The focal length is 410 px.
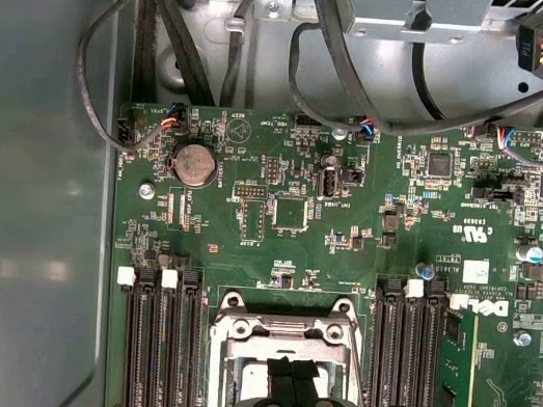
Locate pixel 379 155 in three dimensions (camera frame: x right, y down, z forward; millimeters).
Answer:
(54, -24, 208)

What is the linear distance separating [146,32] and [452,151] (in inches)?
6.75

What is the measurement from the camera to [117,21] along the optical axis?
19.9cm

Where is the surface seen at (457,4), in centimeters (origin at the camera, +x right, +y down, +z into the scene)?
(5.7, -6.1, 12.6)

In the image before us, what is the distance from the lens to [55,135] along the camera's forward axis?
15.1 cm

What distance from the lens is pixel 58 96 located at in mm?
152

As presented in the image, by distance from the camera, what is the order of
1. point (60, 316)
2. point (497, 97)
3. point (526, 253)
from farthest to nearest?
1. point (497, 97)
2. point (526, 253)
3. point (60, 316)

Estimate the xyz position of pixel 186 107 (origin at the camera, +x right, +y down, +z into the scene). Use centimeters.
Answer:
(-4.2, -4.8, 20.5)

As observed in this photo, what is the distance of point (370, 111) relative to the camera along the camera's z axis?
17.2 cm

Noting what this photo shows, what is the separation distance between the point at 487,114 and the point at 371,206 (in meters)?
0.07

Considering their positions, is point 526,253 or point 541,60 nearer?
point 541,60

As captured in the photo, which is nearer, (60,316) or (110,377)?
(60,316)

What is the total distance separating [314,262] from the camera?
20.7 cm

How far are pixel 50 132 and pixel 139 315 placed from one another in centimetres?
9.8

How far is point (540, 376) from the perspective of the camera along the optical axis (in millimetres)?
208

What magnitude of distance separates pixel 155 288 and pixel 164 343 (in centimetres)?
3.0

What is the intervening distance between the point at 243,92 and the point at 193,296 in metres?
0.11

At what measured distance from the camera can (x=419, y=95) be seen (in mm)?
214

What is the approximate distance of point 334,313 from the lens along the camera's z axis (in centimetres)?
20.5

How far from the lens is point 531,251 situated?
0.655 feet

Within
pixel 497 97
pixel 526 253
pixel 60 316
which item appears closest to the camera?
pixel 60 316

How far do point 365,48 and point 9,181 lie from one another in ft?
0.59
